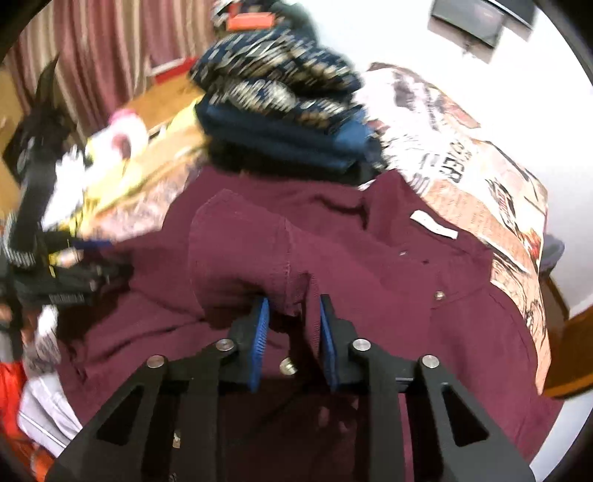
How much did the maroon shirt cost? I can't tell the shirt's price from a photo.
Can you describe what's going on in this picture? A black gripper with blue-lined fingertips is reaching toward a rumpled maroon shirt spread out in front of a stack of folded clothes, with more clothing scattered to the left.
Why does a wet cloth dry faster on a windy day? Wind carries away the moist air near the cloth, so water evaporates more quickly.
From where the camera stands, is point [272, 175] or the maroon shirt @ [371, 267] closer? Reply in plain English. In the depth comparison of point [272, 175] and the maroon shirt @ [371, 267], the closer one is the maroon shirt @ [371, 267].
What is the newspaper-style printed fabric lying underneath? The maroon shirt and the folded clothes
